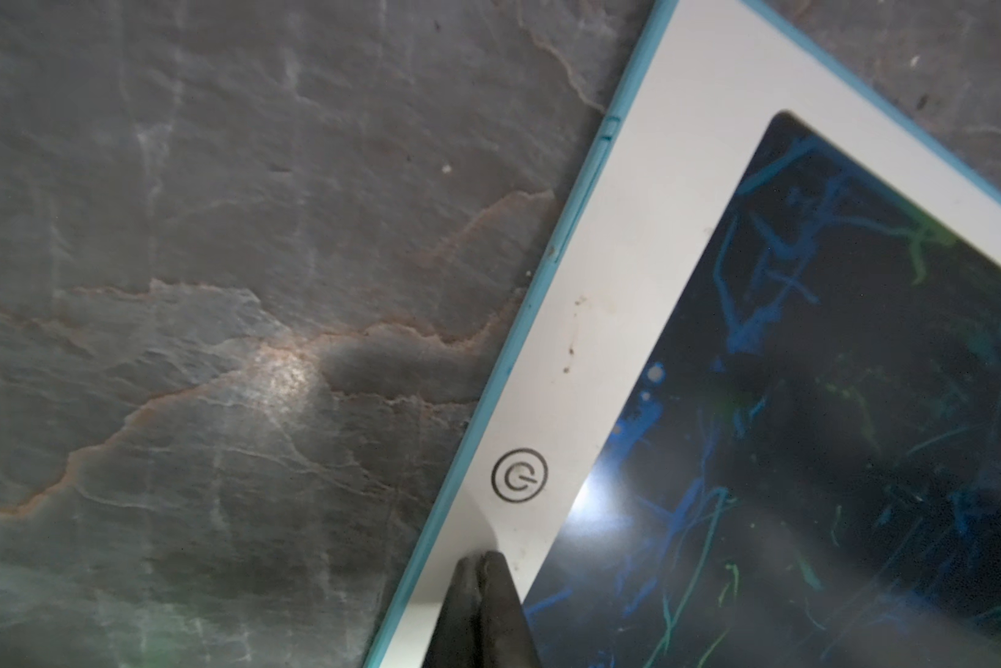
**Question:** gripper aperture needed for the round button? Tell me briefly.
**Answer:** The width of the round button is 13 millimetres.

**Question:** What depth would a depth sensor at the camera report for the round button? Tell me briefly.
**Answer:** The camera sees the round button at a depth of 93 millimetres.

